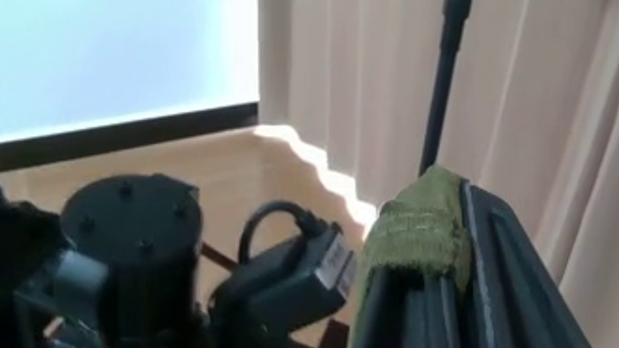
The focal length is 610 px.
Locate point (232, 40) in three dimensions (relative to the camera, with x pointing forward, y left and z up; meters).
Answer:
(1.945, 0.222, 0.402)

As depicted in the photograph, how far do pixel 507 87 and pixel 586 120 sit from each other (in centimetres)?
13.3

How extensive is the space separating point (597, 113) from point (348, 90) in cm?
62.8

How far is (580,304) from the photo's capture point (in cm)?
93.5

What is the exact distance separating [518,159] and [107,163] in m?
1.255

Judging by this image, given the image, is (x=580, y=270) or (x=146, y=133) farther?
(x=146, y=133)

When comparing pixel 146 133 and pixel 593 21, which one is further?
pixel 146 133

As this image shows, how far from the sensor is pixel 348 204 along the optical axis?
1.506 metres

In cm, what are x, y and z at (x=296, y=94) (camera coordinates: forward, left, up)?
(157.0, 2.5, 19.6)

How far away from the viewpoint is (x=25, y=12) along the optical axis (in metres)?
1.689

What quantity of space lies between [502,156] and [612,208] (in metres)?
0.209

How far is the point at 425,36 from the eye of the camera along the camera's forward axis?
1.056m

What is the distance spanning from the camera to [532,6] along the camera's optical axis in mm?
838

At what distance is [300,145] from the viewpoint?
1674 millimetres

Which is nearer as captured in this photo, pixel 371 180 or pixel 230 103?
pixel 371 180

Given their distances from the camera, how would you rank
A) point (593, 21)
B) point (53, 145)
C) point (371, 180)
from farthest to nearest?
point (53, 145) > point (371, 180) > point (593, 21)

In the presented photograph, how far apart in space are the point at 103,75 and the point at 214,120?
33.2cm

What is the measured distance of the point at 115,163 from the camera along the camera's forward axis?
1.827m

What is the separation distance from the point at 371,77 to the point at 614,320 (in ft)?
2.165

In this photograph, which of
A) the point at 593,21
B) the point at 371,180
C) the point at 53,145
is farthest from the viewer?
the point at 53,145

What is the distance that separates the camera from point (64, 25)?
1.740 meters

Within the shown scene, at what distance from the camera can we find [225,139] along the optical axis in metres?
1.892

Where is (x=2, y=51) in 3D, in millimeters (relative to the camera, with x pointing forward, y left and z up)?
(1707, 771, 306)
